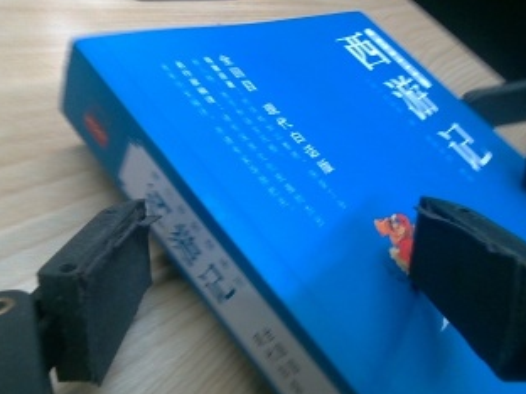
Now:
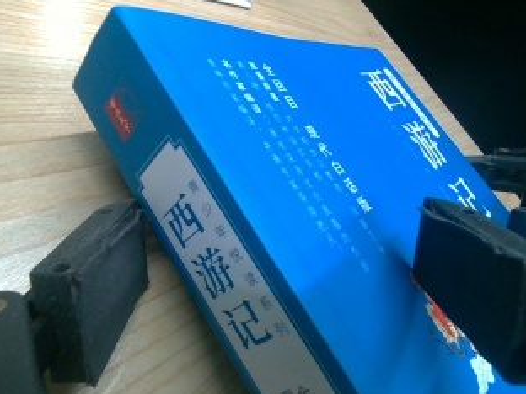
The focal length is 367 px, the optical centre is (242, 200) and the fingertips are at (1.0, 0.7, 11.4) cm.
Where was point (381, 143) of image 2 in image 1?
[356, 106]
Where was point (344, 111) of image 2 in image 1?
[313, 82]
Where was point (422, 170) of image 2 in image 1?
[405, 124]
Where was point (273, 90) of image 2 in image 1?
[230, 78]
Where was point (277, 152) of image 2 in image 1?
[230, 134]
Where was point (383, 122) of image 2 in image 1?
[361, 83]
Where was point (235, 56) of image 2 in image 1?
[190, 55]
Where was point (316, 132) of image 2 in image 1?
[275, 108]
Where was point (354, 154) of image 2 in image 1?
[321, 122]
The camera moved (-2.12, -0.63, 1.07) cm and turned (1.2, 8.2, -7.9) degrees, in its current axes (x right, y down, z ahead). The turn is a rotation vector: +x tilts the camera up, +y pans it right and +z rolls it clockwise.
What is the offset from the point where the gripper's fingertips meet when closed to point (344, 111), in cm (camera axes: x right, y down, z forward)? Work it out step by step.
In image 1: (313, 82)
Lens distortion: small
With the camera's turn undone = (313, 82) rotated by (-1.2, -8.2, 7.9) degrees = (274, 100)
Parallax in x = 274 - 344 = -70 px
Pixels from centre = 274 - 242 = 32 px
Depth = (focal length * move right - pixels from centre * move ahead) / parallax = (367 * (-2.12) - 32 * 1.07) / (-70) = (-778.04 - 34.24) / (-70) = -812.28 / (-70) = 11.6 cm
Right of the camera = (x - centre x) * depth / focal length = (344 - 242) * 11.6 / 367 = 3.2 cm
Down from the camera = (y - centre y) * depth / focal length = (111 - 200) * 11.6 / 367 = -2.8 cm
From the fingertips = (right, down, depth) - fingertips = (3.2, -2.8, 11.6) - (1.0, 0.7, 11.4) = (2.2, -3.5, 0.2) cm
Between the fingers? no
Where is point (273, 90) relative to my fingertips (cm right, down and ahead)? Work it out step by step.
In image 1: (230, 78)
Lens distortion: small
With the camera's turn undone = (230, 78) rotated by (-1.2, -8.2, 7.9) degrees = (194, 81)
Parallax in x = 194 - 273 = -79 px
Pixels from centre = 194 - 242 = -48 px
Depth = (focal length * move right - pixels from centre * move ahead) / parallax = (367 * (-2.12) - (-48) * 1.07) / (-79) = (-778.04 - (-51.36)) / (-79) = -726.68 / (-79) = 9.2 cm
Right of the camera = (x - centre x) * depth / focal length = (273 - 242) * 9.2 / 367 = 0.8 cm
Down from the camera = (y - centre y) * depth / focal length = (90 - 200) * 9.2 / 367 = -2.8 cm
From the fingertips = (right, down, depth) - fingertips = (0.8, -2.8, 9.2) - (1.0, 0.7, 11.4) = (-0.2, -3.5, -2.2) cm
Between the fingers? no
